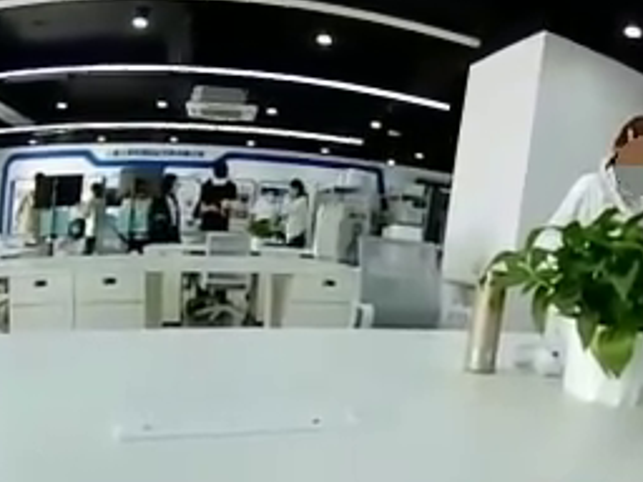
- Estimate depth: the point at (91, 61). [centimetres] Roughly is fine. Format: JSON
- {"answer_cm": 462}
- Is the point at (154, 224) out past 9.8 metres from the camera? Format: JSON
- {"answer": false}
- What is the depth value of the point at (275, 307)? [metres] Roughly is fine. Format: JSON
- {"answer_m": 3.19}
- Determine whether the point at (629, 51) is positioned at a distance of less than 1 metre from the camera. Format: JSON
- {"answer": false}
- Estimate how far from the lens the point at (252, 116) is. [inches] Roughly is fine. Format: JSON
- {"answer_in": 215}
